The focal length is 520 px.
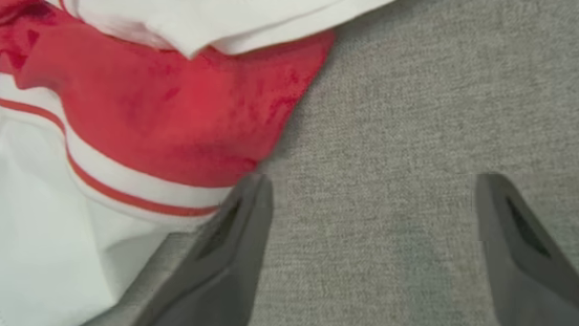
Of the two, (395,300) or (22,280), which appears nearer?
(395,300)

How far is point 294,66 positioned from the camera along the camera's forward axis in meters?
0.154

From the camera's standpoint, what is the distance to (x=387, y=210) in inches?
5.71

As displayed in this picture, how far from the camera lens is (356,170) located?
0.495 ft

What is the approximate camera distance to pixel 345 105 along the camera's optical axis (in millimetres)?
154

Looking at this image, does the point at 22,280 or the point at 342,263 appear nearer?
the point at 342,263

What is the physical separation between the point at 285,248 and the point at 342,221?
21 mm

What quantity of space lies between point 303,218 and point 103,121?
64 millimetres

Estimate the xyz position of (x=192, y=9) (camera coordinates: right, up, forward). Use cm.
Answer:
(-2.7, 4.3, 14.8)

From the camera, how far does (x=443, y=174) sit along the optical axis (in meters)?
0.137

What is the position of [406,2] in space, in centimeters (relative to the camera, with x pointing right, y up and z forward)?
(3.4, 4.7, 14.7)

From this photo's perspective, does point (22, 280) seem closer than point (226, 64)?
No

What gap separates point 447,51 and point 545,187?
45 millimetres

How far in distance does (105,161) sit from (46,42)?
0.138 ft

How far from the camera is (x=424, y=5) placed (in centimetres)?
14.4

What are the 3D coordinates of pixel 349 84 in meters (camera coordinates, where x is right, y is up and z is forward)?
(0.018, 0.024, 0.154)

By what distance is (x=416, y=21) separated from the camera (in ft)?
0.473

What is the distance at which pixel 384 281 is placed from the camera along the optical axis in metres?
0.145

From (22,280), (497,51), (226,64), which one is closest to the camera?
(497,51)

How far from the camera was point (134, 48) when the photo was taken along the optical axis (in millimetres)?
165

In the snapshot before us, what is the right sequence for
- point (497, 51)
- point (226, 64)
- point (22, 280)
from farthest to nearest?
point (22, 280)
point (226, 64)
point (497, 51)

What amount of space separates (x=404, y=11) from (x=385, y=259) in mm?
72

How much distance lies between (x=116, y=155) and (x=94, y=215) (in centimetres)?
2.5
